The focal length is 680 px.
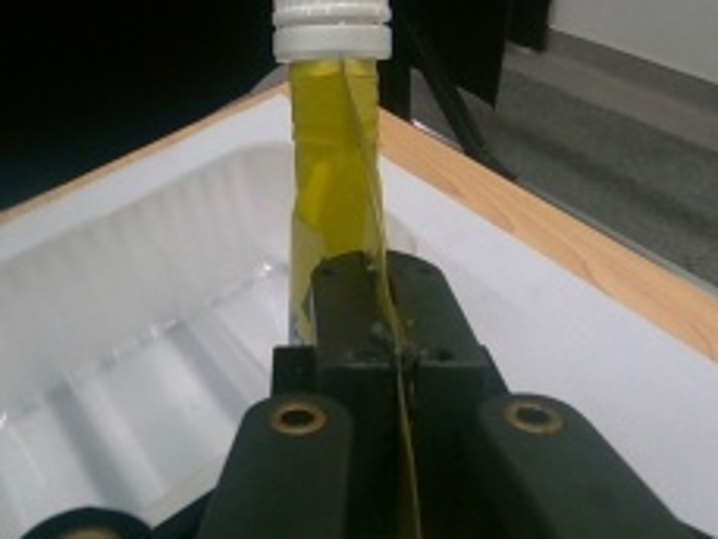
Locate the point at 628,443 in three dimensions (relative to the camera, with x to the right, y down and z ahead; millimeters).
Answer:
(134, 87, 351)

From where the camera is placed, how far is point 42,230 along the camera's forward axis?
500 mm

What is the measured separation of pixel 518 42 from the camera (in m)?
1.981

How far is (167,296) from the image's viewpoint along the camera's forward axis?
406 millimetres

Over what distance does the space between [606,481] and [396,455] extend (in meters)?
0.027

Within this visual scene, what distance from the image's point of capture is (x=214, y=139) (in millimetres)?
573

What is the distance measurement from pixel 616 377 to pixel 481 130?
4.555 ft

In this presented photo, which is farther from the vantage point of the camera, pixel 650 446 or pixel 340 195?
pixel 650 446

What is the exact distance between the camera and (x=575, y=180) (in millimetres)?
1544

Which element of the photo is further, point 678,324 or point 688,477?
point 678,324

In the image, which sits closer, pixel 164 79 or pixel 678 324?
pixel 678 324

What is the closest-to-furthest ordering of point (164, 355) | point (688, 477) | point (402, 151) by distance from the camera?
point (688, 477), point (164, 355), point (402, 151)

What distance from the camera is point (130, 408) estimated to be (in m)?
0.378

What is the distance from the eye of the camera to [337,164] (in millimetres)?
117

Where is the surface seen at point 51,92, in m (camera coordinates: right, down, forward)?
(-0.592, -0.342, 1.271)

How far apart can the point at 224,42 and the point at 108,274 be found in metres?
1.201

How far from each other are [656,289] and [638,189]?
45.24 inches

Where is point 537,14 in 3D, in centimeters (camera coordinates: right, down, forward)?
(48.4, -69.8, 189.0)

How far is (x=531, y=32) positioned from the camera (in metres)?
1.935

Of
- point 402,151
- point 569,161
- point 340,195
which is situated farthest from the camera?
point 569,161

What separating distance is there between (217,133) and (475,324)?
0.965ft

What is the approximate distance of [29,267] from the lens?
1.122ft

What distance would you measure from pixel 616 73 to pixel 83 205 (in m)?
1.635
